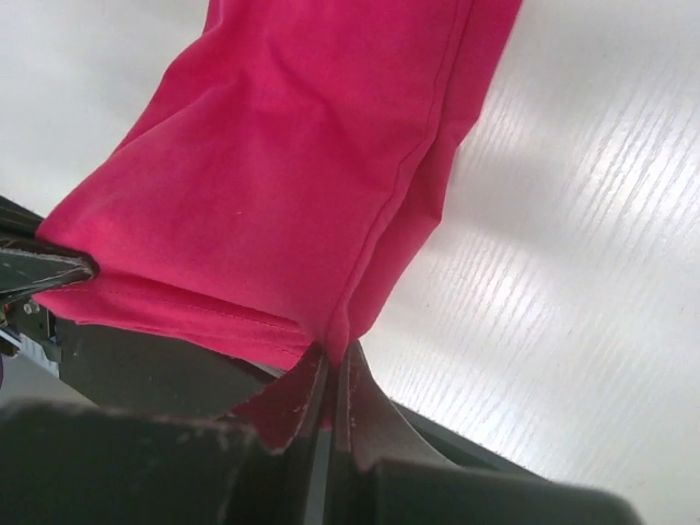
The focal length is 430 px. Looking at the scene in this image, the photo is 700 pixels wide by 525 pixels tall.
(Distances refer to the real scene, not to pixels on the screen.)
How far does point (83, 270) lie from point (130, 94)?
0.154 meters

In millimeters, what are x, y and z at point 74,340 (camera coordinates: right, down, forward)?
(-260, 59, 374)

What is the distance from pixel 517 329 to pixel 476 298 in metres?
0.032

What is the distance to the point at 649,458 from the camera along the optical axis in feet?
0.848

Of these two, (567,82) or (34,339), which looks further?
(34,339)

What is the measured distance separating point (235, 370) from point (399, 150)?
8.45 inches

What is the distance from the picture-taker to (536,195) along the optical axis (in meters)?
0.219

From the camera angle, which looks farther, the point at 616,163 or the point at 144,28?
the point at 144,28

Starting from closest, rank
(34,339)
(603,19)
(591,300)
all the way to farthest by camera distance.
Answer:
(603,19) < (591,300) < (34,339)

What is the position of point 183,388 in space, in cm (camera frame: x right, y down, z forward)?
(-14.8, 9.7, 35.2)

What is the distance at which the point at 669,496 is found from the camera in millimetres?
264

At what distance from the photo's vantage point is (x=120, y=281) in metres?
0.198

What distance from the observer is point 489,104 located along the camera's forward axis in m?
0.210

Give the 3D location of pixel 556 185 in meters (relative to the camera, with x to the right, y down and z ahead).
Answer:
(0.106, -0.048, 0.215)

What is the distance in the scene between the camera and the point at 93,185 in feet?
0.612

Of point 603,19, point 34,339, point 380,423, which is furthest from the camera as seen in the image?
point 34,339

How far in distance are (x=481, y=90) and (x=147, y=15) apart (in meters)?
0.208

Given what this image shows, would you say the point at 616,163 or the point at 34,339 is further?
the point at 34,339

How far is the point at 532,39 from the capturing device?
0.632ft

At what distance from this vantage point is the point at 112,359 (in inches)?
14.42

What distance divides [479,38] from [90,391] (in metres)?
0.440

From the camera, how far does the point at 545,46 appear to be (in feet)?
0.630

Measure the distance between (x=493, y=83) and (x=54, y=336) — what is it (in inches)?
16.81
